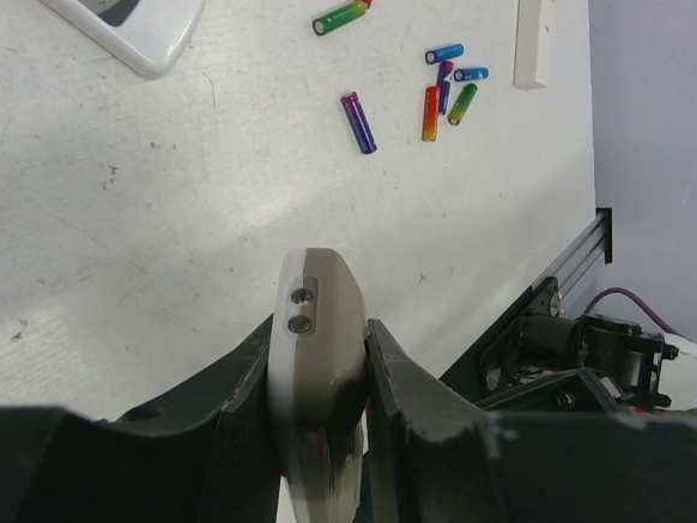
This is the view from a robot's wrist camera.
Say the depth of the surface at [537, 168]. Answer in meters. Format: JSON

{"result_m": 0.543}

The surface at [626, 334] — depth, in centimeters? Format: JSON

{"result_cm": 43.6}

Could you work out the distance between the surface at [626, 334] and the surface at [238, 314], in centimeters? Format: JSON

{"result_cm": 36.2}

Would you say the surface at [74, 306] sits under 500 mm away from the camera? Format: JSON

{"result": true}

